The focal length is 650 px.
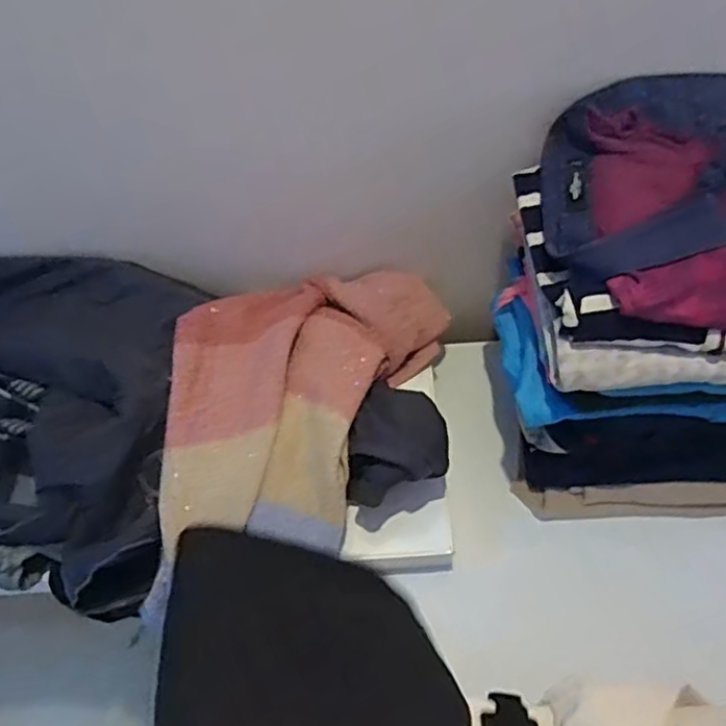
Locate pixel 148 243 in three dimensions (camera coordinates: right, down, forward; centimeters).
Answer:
(-29.6, -15.5, 93.1)

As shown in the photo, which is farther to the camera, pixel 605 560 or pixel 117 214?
pixel 117 214

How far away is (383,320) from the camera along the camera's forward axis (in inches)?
29.75

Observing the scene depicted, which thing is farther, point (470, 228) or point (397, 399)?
point (470, 228)

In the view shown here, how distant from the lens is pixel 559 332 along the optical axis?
1.858 ft

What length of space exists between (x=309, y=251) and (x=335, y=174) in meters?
0.112

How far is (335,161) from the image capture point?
3.009 feet

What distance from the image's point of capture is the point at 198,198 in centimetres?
92.8

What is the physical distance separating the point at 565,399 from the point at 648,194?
0.188 meters

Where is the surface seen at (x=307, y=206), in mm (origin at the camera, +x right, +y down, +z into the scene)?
(-77, -207, 947)

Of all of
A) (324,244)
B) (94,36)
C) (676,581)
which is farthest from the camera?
(324,244)

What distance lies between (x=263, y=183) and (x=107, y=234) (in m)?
0.222

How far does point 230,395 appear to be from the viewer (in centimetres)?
63.8

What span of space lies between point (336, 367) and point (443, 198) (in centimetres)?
34.3

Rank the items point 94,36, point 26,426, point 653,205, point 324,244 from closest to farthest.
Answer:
point 653,205 < point 26,426 < point 94,36 < point 324,244

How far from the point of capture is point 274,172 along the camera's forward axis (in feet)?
3.031

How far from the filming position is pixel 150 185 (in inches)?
36.09

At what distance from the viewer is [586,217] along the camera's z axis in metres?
0.586

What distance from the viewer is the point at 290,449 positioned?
2.069 feet

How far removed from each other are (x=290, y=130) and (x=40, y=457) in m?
0.531

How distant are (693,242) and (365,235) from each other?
47.3 centimetres

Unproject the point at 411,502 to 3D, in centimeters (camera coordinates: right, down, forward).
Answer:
(5.3, 15.6, 69.0)
